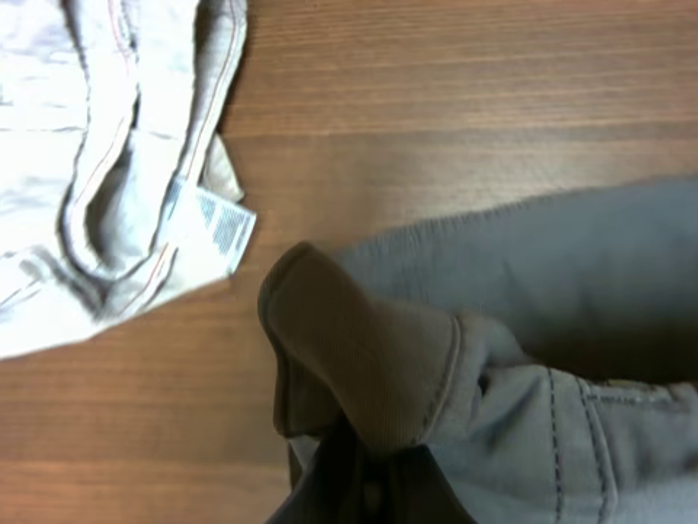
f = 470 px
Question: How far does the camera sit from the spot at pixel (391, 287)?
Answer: approx. 29.3 centimeters

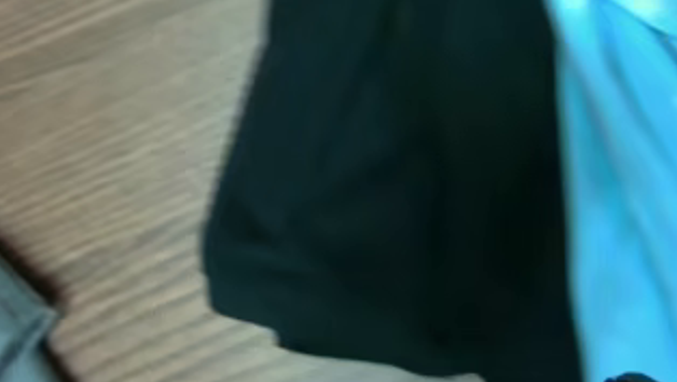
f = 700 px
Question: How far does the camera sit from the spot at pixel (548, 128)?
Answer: approx. 25.3 centimeters

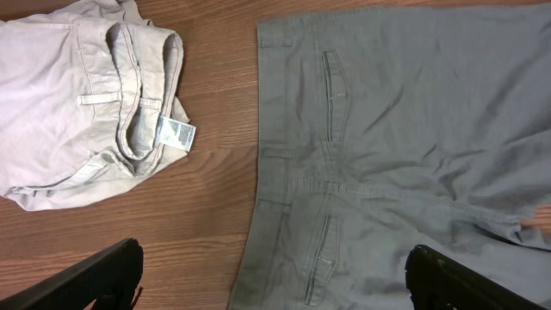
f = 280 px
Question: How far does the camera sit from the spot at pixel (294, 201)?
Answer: approx. 40.5 centimeters

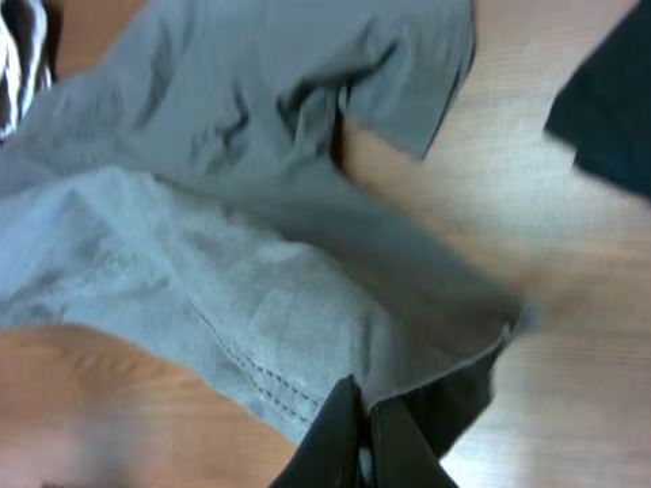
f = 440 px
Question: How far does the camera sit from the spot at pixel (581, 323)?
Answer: approx. 33.0 centimeters

